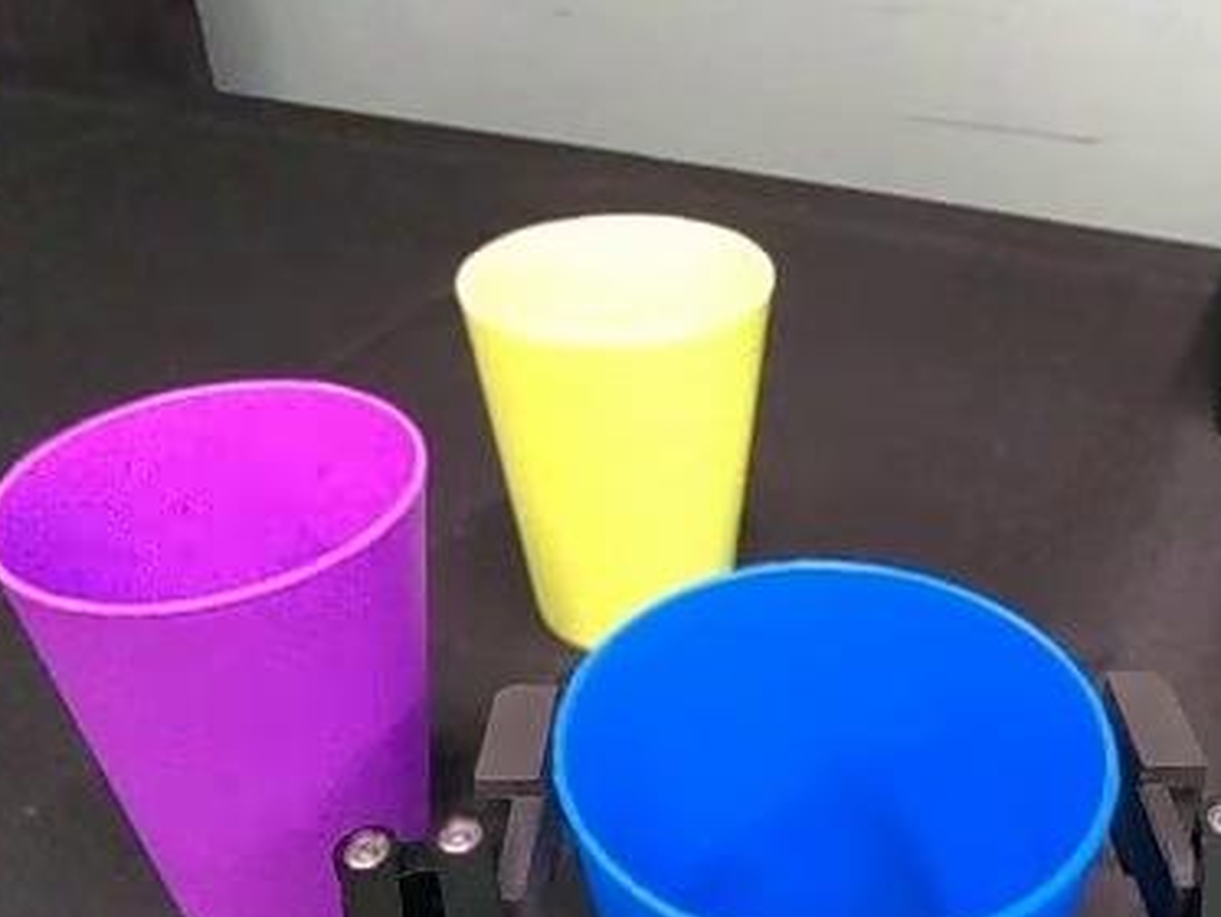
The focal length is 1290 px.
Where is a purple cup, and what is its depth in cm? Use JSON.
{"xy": [201, 555], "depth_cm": 22.9}
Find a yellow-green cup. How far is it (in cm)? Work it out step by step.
Position in the image: (623, 476)
Edges: (501, 452), (758, 384)
Apparent span = sqrt((758 - 501)^2 + (452 - 384)^2) = 266 px
Actual span ≈ 5.3 cm
Distance from the camera = focal length * actual span / apparent span = 1290 * 5.3 / 266 = 25.7 cm
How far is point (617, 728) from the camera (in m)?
0.175
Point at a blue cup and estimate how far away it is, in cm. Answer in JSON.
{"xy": [836, 771], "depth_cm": 19.0}
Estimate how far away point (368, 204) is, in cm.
53.0
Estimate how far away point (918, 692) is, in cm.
18.2
